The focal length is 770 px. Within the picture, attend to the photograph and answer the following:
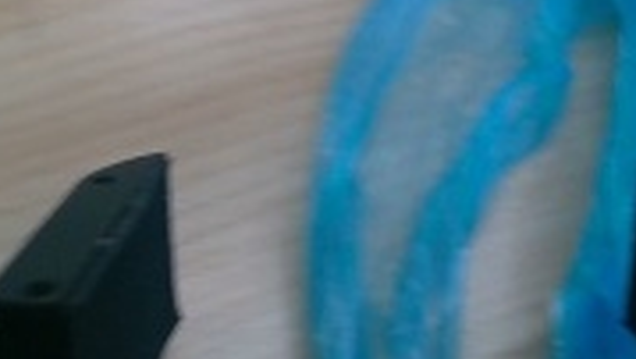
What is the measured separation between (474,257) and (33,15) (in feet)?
0.32

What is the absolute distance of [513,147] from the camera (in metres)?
0.14

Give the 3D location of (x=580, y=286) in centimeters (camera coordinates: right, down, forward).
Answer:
(4.1, 1.7, 11.9)

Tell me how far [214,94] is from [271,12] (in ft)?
0.09

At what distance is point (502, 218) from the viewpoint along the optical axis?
0.14m

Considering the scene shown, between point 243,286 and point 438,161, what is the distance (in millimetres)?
41

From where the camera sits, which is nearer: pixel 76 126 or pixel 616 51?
pixel 76 126

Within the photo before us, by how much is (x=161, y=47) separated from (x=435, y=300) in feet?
0.25

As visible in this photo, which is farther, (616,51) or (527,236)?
(616,51)

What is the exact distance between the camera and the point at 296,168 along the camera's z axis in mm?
142

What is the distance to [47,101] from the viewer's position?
0.14 m

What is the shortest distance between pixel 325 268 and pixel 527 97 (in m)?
0.05

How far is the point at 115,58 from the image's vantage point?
0.489 ft

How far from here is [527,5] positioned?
0.17 meters

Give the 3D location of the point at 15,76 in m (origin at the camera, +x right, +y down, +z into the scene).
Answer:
(-0.056, -0.019, 0.143)

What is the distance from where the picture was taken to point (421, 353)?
10.5cm

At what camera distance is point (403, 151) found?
0.14 m

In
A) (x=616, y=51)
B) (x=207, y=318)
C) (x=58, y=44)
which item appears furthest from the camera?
(x=616, y=51)

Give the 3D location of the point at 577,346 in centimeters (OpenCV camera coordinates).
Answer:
(3.7, 2.4, 10.8)

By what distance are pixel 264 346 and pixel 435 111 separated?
0.06m

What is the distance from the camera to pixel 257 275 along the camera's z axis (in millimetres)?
129

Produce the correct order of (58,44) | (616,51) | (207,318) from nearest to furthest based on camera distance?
(207,318)
(58,44)
(616,51)
